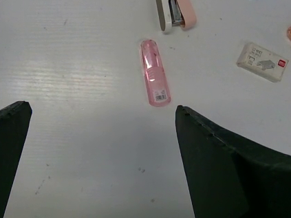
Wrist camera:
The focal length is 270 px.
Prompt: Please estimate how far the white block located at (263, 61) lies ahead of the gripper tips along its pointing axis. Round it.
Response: 15 centimeters

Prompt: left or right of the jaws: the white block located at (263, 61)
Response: right

